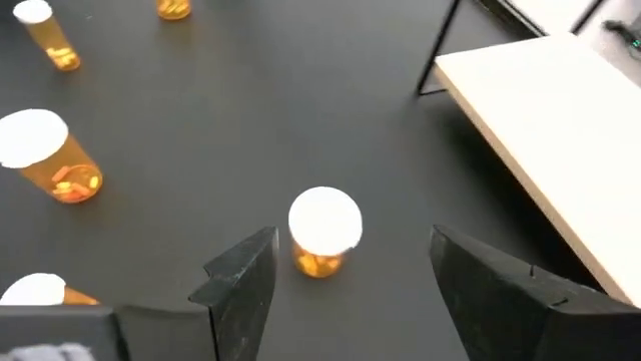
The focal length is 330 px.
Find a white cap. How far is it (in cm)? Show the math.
Pixel: (326, 221)
Endpoints: (288, 221), (362, 221)
Size in the image = 362 - 288 = 74 px
Actual size ≈ 4.6 cm
Depth = focal length × actual size / size in the image = 330 × 4.6 / 74 = 20.5 cm
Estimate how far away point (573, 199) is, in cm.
25.4
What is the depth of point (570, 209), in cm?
24.9
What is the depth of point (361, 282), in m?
0.25
